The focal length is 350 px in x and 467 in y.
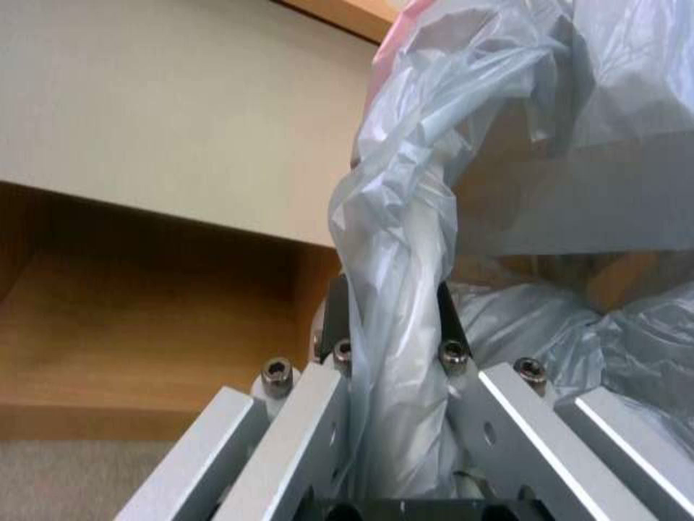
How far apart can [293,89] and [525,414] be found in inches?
9.01

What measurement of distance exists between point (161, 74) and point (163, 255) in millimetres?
386

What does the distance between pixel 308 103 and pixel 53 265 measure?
449 millimetres

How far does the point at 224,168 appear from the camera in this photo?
277mm

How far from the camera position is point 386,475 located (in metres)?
0.096

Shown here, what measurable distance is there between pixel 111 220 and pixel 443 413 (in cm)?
64.2

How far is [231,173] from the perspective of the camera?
0.280 m

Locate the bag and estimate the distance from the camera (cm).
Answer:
(394, 289), 10.3 cm

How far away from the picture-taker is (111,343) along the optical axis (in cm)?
44.5

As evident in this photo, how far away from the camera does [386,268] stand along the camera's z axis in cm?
10.4

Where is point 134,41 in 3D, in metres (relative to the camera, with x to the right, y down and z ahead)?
(-0.136, -0.105, 0.224)

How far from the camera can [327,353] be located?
0.108m

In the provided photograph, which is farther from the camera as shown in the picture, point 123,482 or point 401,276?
point 123,482

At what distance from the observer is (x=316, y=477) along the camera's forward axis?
80 millimetres

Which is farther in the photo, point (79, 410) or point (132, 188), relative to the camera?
point (79, 410)

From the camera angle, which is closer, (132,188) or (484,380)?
(484,380)

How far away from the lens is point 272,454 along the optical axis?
0.236 feet

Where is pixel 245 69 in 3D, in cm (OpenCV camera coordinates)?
(-7.1, -9.9, 24.4)
